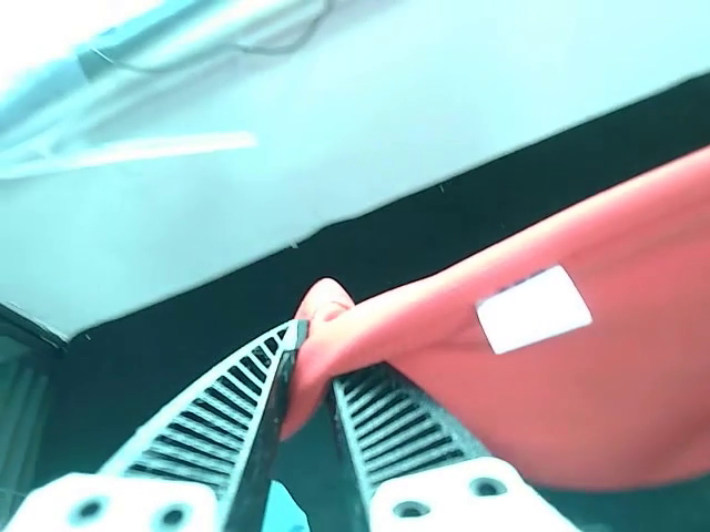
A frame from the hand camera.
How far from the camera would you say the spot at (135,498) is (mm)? 73 mm
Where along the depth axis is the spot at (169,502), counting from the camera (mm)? 73 mm
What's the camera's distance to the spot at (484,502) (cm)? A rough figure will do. 7 cm
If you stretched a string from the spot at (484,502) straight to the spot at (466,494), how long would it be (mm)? 3 mm
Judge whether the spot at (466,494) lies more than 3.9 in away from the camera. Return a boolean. false
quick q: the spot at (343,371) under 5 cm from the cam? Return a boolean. false
